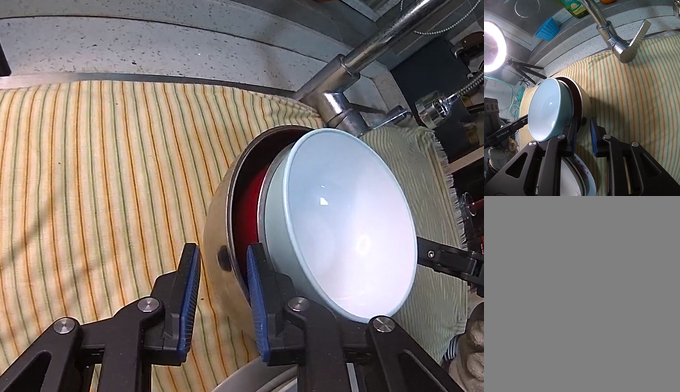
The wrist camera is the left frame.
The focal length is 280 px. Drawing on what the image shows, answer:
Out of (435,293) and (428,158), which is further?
(428,158)

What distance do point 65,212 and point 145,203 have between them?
2.09 inches

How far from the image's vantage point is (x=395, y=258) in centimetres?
15.0

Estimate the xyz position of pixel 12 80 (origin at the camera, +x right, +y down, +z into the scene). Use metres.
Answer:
(-0.203, -0.100, 0.168)

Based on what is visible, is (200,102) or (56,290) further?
(200,102)

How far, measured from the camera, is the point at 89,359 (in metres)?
0.061

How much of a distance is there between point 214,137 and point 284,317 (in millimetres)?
173

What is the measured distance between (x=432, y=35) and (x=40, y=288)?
746 millimetres

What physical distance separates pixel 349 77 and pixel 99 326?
301mm

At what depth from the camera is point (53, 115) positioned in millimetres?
158

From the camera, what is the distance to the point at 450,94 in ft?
1.005

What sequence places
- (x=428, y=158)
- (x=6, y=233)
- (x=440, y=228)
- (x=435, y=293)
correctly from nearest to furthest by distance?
(x=6, y=233), (x=435, y=293), (x=440, y=228), (x=428, y=158)

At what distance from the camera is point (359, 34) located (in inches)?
16.67

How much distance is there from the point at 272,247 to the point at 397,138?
38.8cm

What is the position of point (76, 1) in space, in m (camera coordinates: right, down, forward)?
(-0.176, -0.208, 0.205)

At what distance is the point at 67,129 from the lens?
0.161 m

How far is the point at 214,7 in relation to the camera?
288 millimetres

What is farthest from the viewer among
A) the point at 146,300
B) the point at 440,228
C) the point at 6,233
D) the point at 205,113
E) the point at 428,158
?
the point at 428,158

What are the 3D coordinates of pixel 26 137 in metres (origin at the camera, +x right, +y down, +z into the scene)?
(-0.145, -0.038, 0.143)

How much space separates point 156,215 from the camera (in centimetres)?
17.6

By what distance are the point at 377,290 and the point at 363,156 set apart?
0.085 metres

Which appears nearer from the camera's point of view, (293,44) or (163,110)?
(163,110)

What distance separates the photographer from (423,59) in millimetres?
485
